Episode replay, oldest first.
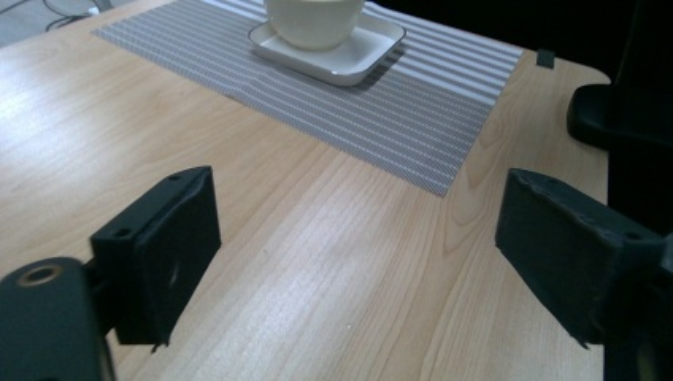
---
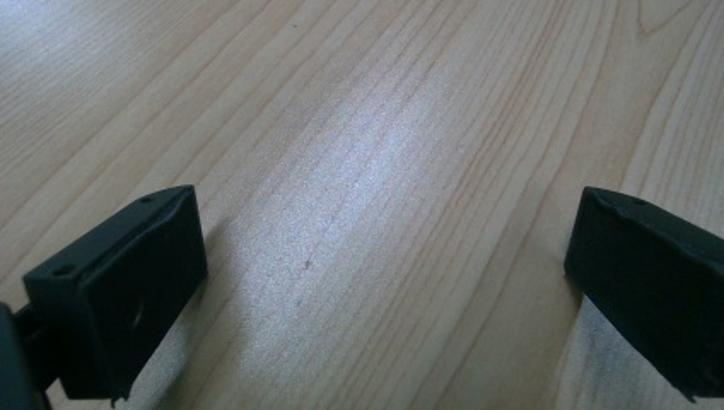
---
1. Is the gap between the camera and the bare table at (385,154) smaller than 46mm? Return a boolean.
false
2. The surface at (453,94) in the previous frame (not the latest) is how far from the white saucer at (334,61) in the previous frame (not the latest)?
Approximately 136mm.
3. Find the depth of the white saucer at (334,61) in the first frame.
About 388mm.
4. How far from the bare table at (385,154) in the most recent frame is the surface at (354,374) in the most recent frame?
About 60mm.
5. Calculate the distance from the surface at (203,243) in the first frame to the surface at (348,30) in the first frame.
~355mm
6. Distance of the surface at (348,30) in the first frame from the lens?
About 386mm from the camera.
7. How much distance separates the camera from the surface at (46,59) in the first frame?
About 361mm.
